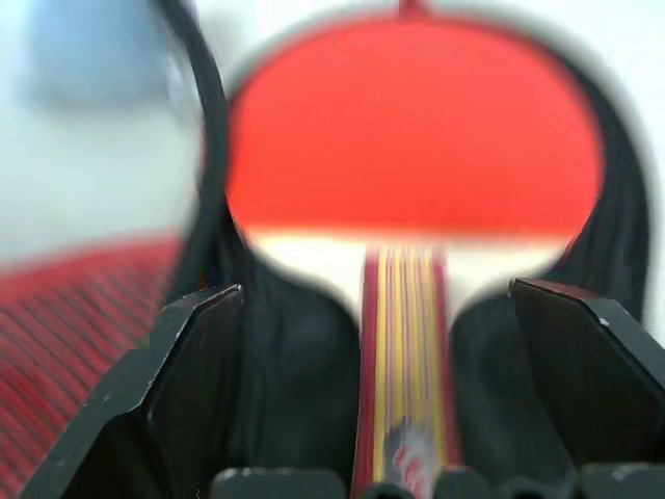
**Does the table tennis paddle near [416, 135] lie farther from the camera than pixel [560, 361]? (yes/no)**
Yes

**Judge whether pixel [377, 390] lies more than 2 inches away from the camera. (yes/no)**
Yes

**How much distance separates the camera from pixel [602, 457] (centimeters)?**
Approximately 7 centimeters

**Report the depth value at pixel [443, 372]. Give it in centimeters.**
Approximately 11 centimeters

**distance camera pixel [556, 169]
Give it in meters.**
Approximately 0.16 meters

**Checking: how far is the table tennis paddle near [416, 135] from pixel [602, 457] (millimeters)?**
Approximately 130 millimeters

